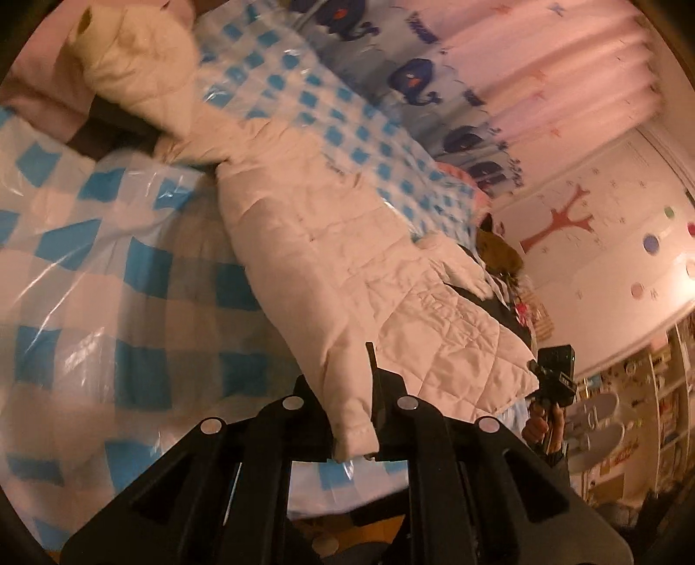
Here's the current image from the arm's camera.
Query: Which of the point at (x=238, y=377) and the point at (x=550, y=206) is at the greater distance from the camera?
Result: The point at (x=550, y=206).
Query: Need the closer of the point at (x=251, y=104) and the point at (x=333, y=494) to the camera.
Result: The point at (x=333, y=494).
Query: I'm trying to figure out if the point at (x=190, y=161) or the point at (x=155, y=211) is closer to the camera. Which?
Result: The point at (x=155, y=211).
Query: How far away from the viewer does the point at (x=171, y=303) sit?
Result: 21.2 cm.
